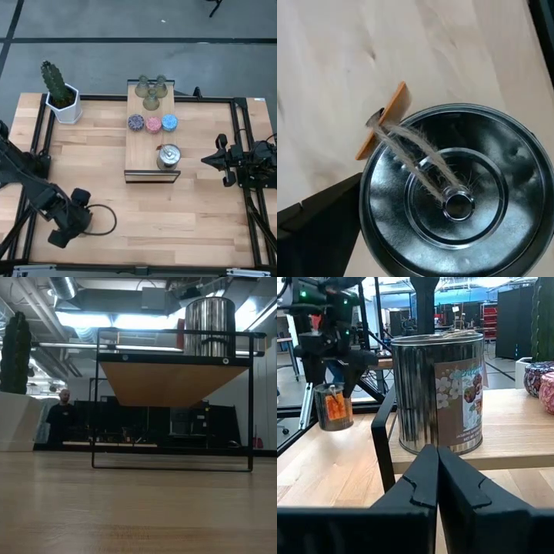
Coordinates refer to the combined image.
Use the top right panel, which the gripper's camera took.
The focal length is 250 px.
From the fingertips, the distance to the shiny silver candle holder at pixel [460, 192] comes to 2cm.
